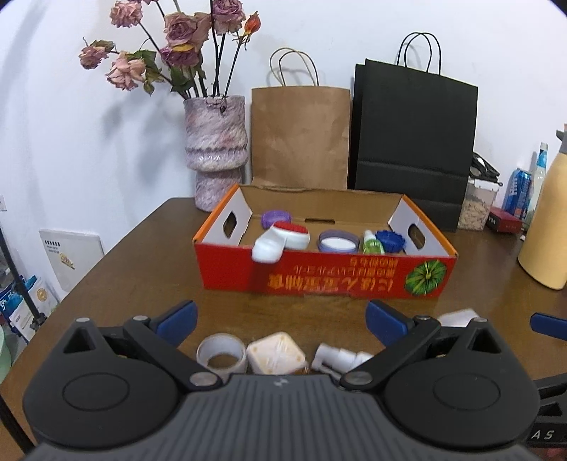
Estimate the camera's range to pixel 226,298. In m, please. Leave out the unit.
0.315
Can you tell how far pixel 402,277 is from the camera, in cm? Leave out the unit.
29.6
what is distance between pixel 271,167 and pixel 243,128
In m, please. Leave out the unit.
0.100
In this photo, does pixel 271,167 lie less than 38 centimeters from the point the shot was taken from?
No.
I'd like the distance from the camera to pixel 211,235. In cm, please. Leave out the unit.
33.4
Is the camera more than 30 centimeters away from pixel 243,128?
Yes.
